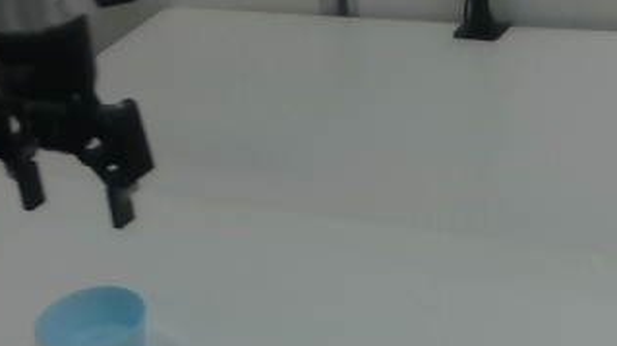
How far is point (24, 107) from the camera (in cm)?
89.7
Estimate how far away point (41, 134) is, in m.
0.903
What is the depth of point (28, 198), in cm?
95.4
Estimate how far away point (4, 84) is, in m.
0.857
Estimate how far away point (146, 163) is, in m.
0.891
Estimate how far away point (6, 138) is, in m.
0.953
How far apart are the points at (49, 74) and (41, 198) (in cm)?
15.0
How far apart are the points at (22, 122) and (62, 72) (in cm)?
6.7
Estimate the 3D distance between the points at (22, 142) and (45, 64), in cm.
8.9
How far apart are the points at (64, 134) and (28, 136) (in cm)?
3.9
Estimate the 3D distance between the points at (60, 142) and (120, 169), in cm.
5.2
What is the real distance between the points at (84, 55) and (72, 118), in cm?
4.9
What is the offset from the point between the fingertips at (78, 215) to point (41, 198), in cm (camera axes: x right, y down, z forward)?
-3.5, -1.5, 2.2
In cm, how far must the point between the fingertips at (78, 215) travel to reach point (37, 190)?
4.5
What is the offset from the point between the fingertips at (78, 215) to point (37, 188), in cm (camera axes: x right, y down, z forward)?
-3.6, -2.3, 1.6
